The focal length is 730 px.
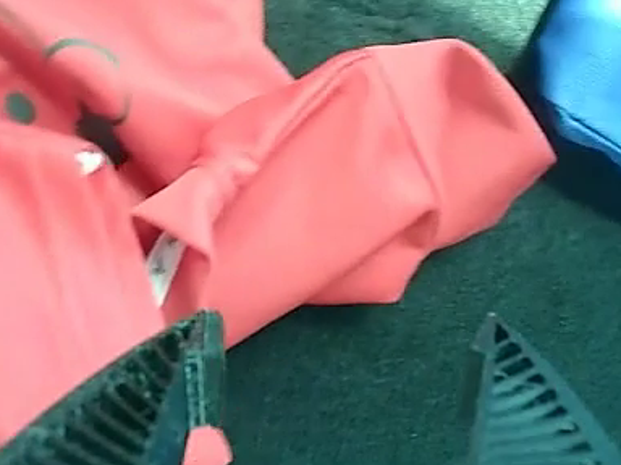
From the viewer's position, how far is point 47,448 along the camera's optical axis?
9.4 centimetres

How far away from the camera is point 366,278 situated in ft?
0.80

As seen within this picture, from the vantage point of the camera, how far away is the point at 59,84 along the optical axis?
0.23m

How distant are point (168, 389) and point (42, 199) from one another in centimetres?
12.8

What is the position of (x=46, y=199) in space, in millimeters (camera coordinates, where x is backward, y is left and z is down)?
(-219, 81, -10)

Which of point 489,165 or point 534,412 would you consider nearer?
point 534,412

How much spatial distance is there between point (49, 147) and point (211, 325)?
11.7 centimetres

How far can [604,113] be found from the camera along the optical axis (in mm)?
237

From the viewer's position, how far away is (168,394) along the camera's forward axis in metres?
0.11

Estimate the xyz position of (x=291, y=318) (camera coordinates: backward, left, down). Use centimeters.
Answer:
(-25.7, 0.7, 3.0)

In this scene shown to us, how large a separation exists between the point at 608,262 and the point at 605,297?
0.01 meters

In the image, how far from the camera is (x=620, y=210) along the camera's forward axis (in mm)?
279

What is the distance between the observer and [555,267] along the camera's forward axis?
0.28 metres

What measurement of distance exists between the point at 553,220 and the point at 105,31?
0.556 feet

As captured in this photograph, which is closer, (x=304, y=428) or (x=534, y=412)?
(x=534, y=412)

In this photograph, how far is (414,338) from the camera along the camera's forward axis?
26.9cm

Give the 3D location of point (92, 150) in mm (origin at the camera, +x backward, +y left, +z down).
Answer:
(-225, 68, -26)

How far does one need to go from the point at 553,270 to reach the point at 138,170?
0.15 meters

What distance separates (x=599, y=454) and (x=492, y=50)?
0.19 m

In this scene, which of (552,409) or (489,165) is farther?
(489,165)

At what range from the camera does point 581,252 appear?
278mm
